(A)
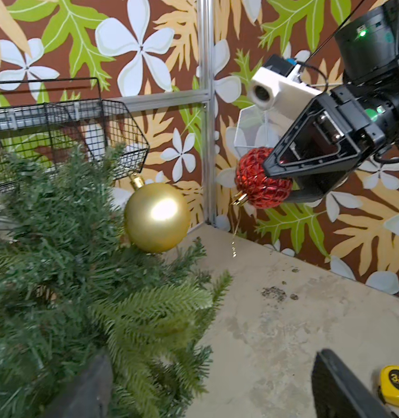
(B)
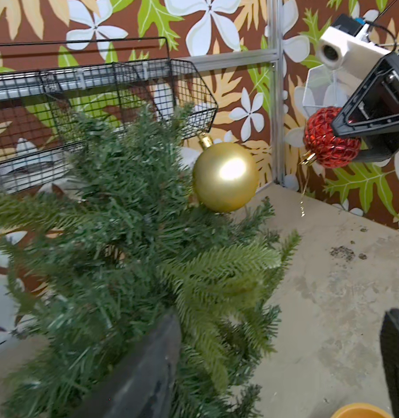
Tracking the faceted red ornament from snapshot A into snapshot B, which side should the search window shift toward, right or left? right
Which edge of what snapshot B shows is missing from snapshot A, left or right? left
